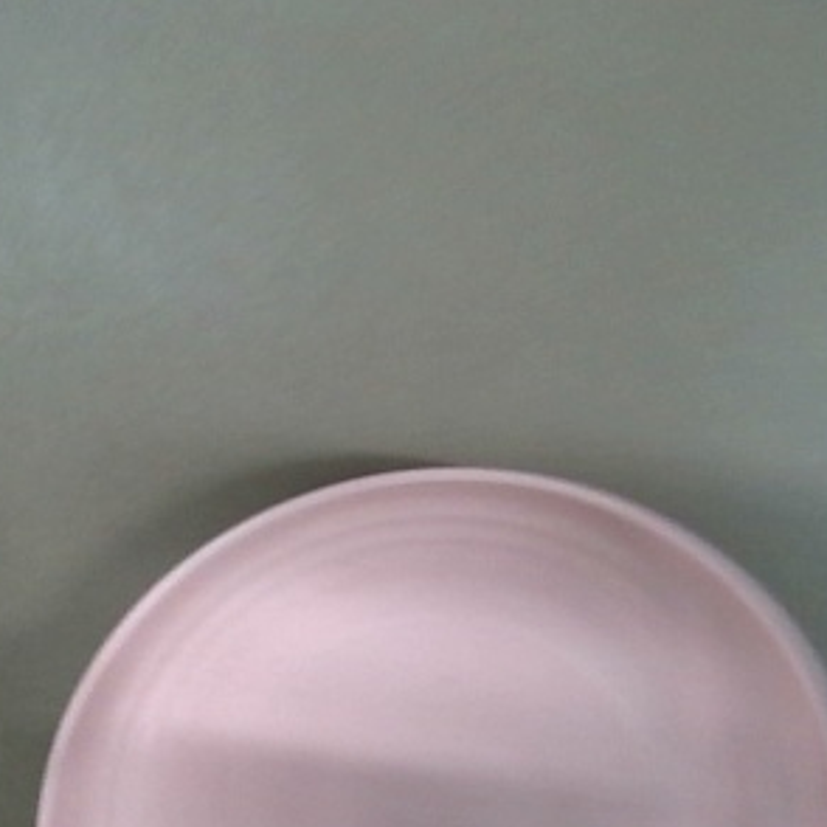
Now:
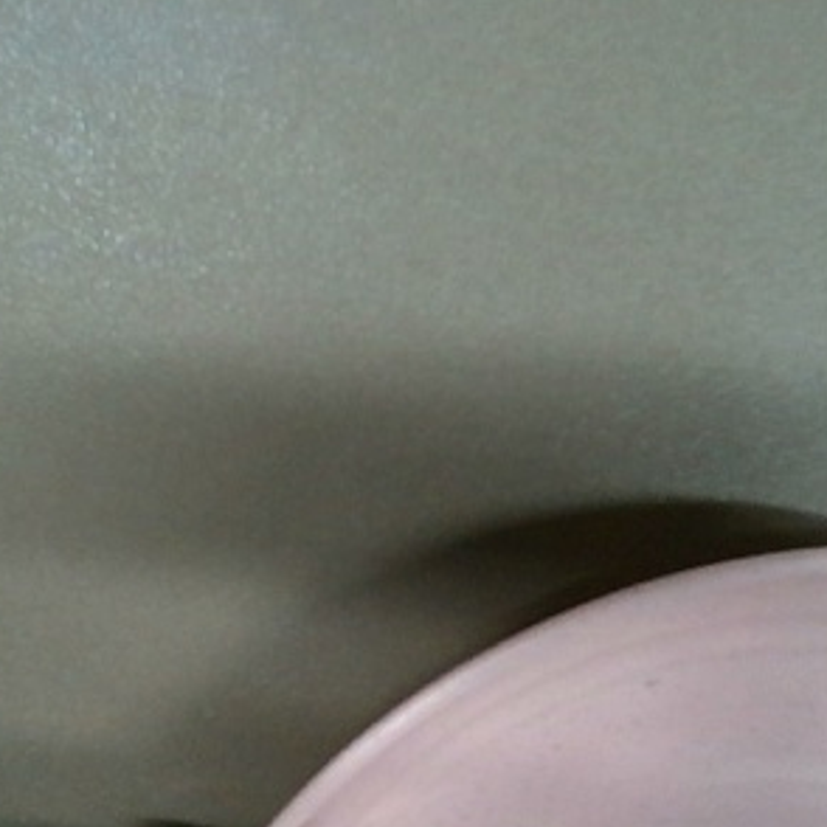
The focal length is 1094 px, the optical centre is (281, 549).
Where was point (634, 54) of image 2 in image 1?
[315, 202]
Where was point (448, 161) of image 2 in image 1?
[213, 263]
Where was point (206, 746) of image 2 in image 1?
[87, 611]
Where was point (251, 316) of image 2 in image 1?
[105, 353]
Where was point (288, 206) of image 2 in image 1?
[124, 290]
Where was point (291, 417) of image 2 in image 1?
[130, 411]
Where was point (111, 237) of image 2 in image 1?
[23, 310]
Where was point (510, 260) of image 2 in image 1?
[252, 318]
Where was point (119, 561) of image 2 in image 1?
[32, 498]
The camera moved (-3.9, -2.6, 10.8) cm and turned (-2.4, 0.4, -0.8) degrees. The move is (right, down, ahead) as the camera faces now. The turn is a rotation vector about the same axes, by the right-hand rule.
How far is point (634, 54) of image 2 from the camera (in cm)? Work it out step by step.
Match in image 1: (315, 202)
Lens distortion: small
Corrected for the turn = (315, 202) rotated by (2.4, -0.4, 0.8) degrees = (313, 151)
Parallax in x = 313 − 634 = -321 px
Pixels from centre = 313 − 281 = 32 px
Depth = (focal length × move right − pixels from centre × move ahead) ÷ parallax = (1094 × (-3.9) − 32 × 10.8) ÷ (-321) = (-4266.6 − 345.6) ÷ (-321) = -4612.2 ÷ (-321) = 14.4 cm
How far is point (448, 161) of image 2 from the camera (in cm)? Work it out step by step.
Match in image 1: (213, 263)
Lens distortion: small
Corrected for the turn = (213, 263) rotated by (2.4, -0.4, 0.8) degrees = (209, 212)
Parallax in x = 209 − 448 = -239 px
Pixels from centre = 209 − 281 = -72 px
Depth = (focal length × move right − pixels from centre × move ahead) ÷ parallax = (1094 × (-3.9) − (-72) × 10.8) ÷ (-239) = (-4266.6 − (-777.6)) ÷ (-239) = -3489 ÷ (-239) = 14.6 cm
